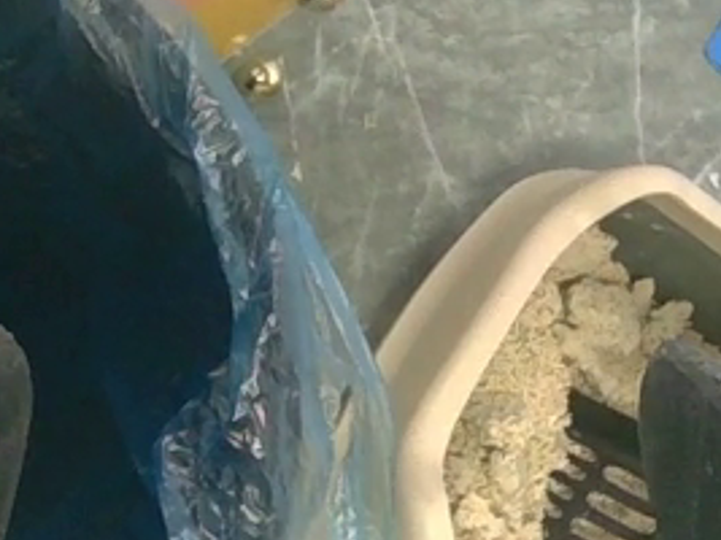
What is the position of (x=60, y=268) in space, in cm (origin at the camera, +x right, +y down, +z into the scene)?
(-7.9, -0.1, 30.9)

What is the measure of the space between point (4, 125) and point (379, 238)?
310 mm

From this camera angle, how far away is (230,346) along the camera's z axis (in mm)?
242

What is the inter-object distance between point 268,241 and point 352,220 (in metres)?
0.335

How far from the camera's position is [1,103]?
0.285 meters

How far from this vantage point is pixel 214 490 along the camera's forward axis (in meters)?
0.230

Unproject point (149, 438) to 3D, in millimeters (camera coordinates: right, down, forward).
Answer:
(-44, 35, 247)

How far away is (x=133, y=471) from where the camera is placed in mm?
250

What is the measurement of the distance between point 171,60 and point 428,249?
345mm

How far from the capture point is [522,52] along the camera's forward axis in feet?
2.153

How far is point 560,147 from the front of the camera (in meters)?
0.645

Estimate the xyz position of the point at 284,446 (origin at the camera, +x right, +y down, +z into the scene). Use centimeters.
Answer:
(-1.5, 3.5, 23.6)

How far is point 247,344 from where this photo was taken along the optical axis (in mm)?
240

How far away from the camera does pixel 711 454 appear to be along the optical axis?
0.118m

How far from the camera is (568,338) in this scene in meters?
0.570
